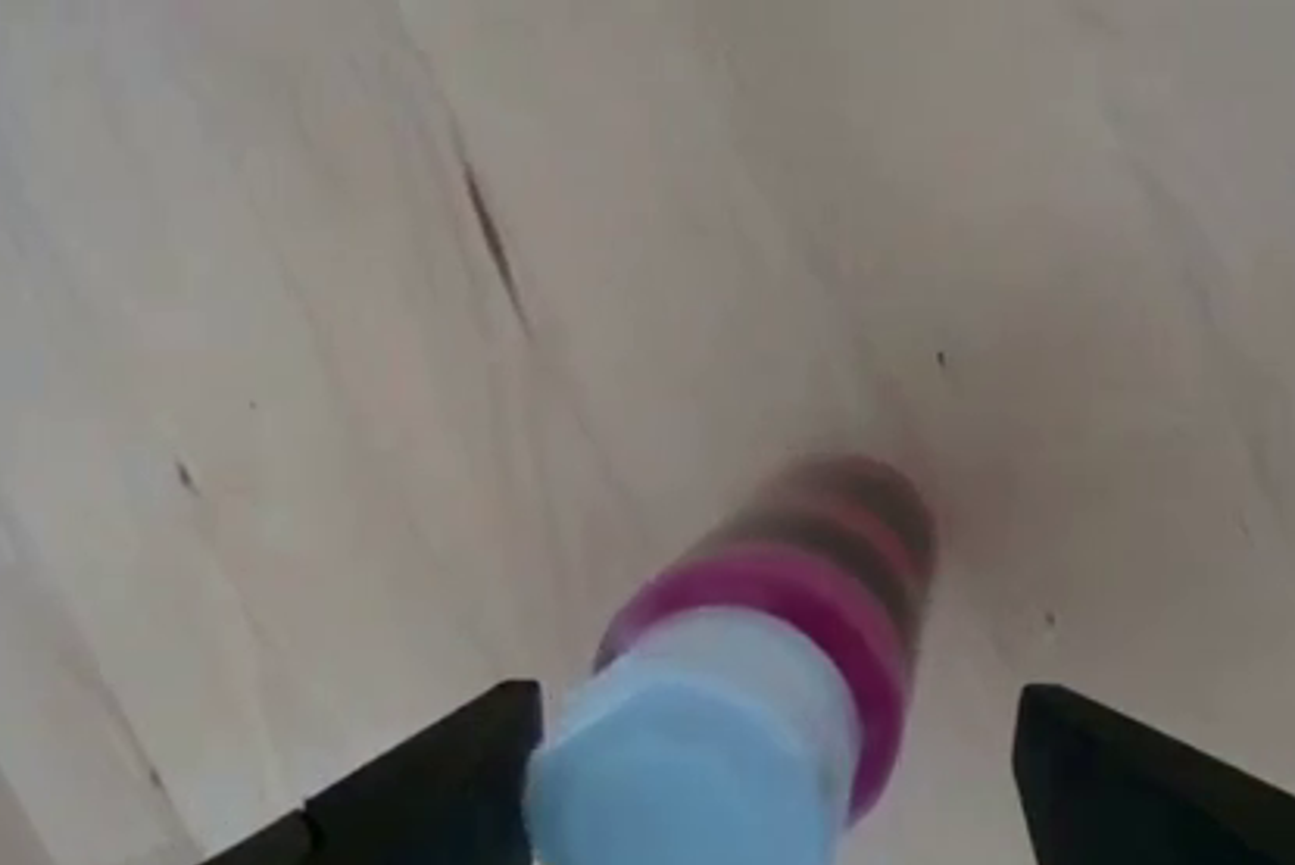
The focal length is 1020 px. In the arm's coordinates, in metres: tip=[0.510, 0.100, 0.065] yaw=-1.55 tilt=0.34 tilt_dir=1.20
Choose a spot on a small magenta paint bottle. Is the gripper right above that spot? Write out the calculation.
Small magenta paint bottle: at (709, 769)
Spot straight below the gripper: (792, 729)
Offset right in the image ≈ 0.000 m
Offset up in the image ≈ 0.008 m (measured in the arm's xy plane; from this camera angle, the point appears below the landing spot)
Image right, in the arm's axes = (cos(yaw), sin(yaw)) = (cos(-1.55), sin(-1.55)) = (0.021, -1.000)
Image up, in the arm's axes = (-sin(yaw), cos(yaw)) = (1.000, 0.021)
Move = offset right × image right + offset up × image up = 0.000 × (0.021, -1.000) + 0.008 × (1.000, 0.021) = (0.008, 0.000) m
New position = tip + move = (0.510, 0.100) + (0.008, 0.000) = (0.518, 0.100) m
Distance to move = √(0.008² + 0.000²) = 0.008 m
Lined up (within 0.02 m)? 0.008 < 0.02, so yes
